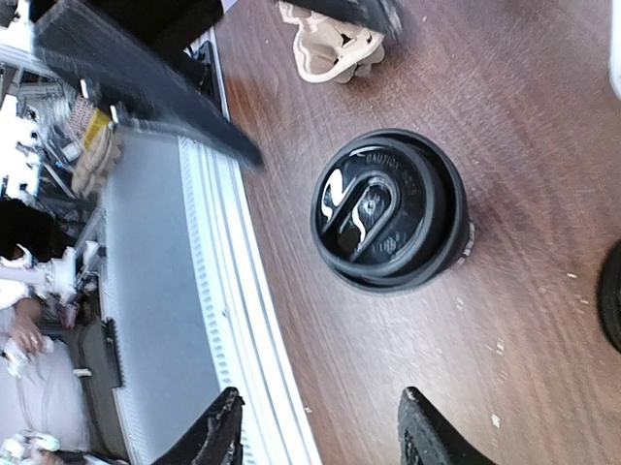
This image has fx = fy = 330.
For the spot at pixel <208, 87> and the spot at pixel <485, 185>, which is farther from the camera? The spot at pixel <208, 87>.
quick check: the spot at pixel <598, 208> or the spot at pixel <138, 421> closer to cam? The spot at pixel <598, 208>.
Estimate the camera's range to the spot at pixel <337, 437>. Roughly is fine. 28 cm.
What's the camera's distance to the spot at pixel <368, 358>? Roughly is fine. 28 cm.
Kindly provide the distance between the spot at pixel <485, 185> and the spot at pixel <208, 87>. Roughly is fine. 45 cm.
Let me know the depth of the spot at pixel <518, 247>. Roughly is fine. 22 cm.
How far from the spot at pixel <337, 437> is the spot at pixel <518, 247>? Roughly is fine. 24 cm.
